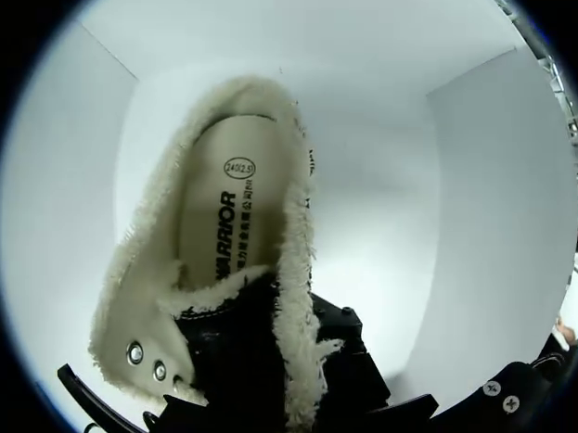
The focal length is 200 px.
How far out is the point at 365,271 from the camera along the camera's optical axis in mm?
138

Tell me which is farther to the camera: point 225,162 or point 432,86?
point 432,86

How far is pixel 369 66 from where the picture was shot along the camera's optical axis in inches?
4.68

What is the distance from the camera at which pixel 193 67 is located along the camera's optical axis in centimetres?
10.9

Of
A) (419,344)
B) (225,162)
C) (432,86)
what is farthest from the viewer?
(419,344)

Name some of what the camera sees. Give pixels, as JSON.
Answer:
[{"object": "shoe", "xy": [224, 235]}]

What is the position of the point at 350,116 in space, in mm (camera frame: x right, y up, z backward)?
(45, 75, -129)

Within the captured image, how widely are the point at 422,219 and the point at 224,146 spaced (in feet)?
0.535

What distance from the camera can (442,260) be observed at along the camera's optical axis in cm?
14.4

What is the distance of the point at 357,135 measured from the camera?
13.0 centimetres

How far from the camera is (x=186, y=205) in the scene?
0.296 feet

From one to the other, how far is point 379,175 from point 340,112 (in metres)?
0.056

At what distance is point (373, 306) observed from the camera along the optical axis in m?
0.141

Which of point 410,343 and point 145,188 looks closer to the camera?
point 145,188

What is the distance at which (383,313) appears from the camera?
144 millimetres

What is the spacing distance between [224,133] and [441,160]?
0.614 ft

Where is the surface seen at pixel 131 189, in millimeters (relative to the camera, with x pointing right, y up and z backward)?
(-117, 21, -110)

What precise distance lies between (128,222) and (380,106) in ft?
0.718
